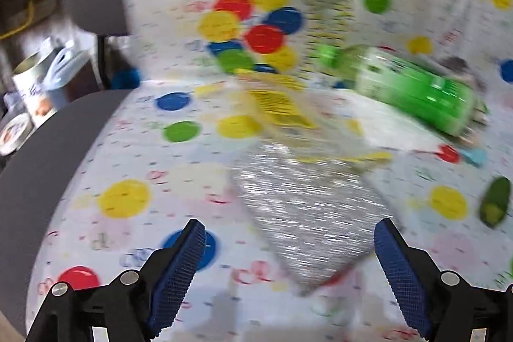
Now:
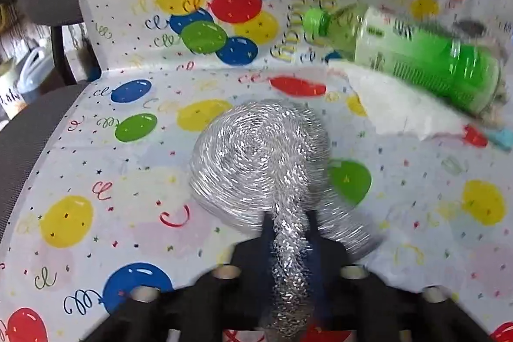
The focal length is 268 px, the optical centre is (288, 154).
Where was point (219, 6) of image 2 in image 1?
[250, 38]
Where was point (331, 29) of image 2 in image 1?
[340, 63]
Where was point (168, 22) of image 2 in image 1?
[206, 46]
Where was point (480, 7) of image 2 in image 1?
[470, 43]
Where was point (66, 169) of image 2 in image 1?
[121, 160]
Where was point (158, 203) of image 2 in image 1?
[207, 187]
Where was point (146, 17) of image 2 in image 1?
[188, 40]
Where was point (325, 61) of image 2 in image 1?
[333, 88]
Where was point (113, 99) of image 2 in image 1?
[158, 106]
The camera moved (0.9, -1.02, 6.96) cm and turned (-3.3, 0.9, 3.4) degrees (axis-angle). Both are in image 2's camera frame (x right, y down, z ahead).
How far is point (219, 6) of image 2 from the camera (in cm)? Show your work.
Match in image 1: (250, 38)
Lens distortion: too large to triangulate
Depth by eye ~ 24.1 cm
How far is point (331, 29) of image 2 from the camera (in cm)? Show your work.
Match in image 1: (340, 63)
Lens distortion: too large to triangulate
Depth by eye ~ 25.5 cm
